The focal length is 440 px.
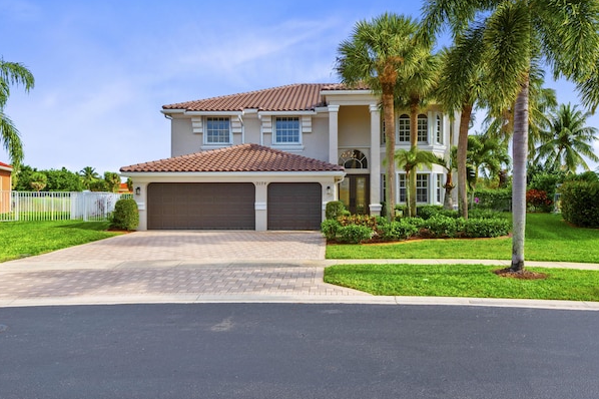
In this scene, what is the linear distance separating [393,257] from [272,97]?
18.1m

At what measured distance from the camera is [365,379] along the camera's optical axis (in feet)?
15.0

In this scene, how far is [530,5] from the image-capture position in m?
9.65

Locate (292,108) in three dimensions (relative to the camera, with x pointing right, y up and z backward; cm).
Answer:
(-36, 516, -2497)

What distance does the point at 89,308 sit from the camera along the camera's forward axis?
766 centimetres

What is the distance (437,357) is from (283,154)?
18.6m

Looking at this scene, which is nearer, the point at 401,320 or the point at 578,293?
the point at 401,320

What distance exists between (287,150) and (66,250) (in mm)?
13677

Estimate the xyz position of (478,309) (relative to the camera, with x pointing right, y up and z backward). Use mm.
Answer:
(3011, -1845, -7370)

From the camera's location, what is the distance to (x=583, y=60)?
9.11 meters

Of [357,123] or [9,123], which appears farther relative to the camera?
[357,123]

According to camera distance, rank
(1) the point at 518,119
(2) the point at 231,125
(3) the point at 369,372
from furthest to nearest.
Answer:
(2) the point at 231,125 > (1) the point at 518,119 > (3) the point at 369,372

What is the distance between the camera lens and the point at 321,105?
25.1 meters

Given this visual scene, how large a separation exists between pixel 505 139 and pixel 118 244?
25.6m

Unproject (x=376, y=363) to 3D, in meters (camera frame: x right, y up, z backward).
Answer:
(0.87, -1.86, -5.01)

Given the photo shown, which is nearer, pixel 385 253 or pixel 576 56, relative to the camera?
pixel 576 56

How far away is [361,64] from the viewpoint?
54.1 feet

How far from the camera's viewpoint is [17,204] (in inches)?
1024

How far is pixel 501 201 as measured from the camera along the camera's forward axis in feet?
112

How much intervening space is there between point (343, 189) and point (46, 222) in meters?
17.0

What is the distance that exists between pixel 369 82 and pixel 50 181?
42.8 m

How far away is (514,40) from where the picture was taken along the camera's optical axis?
9.44 meters

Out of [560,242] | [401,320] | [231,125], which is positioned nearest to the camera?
[401,320]
